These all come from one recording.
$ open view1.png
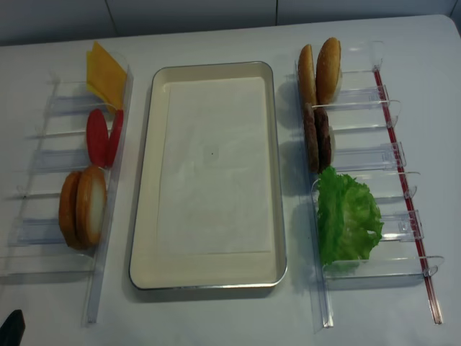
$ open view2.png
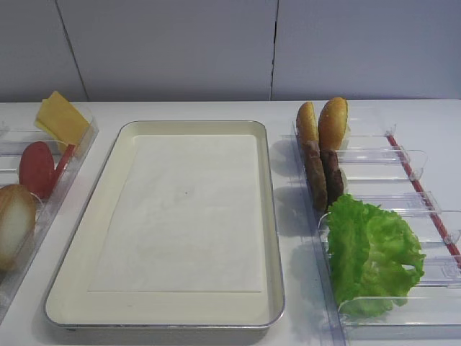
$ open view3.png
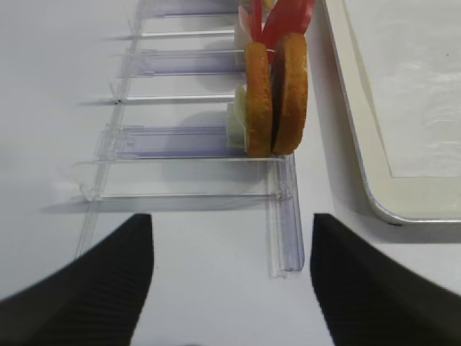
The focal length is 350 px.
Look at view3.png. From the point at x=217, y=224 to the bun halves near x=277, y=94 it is 12 cm.
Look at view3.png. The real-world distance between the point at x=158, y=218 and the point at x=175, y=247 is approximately 3 cm.
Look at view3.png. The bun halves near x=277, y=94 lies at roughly 28 cm from the camera.
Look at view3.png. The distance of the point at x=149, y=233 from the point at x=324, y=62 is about 34 cm.
